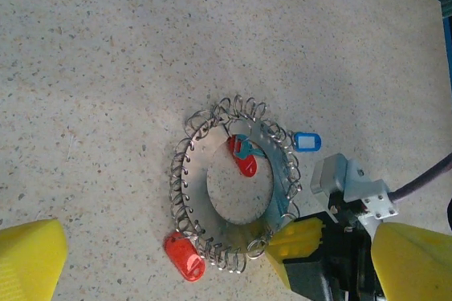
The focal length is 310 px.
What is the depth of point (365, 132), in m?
0.465
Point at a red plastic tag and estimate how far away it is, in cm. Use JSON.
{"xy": [182, 253], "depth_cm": 26.5}
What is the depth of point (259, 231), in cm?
32.1
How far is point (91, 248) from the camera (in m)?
0.231
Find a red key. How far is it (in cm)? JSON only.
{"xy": [248, 164], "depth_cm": 32.2}
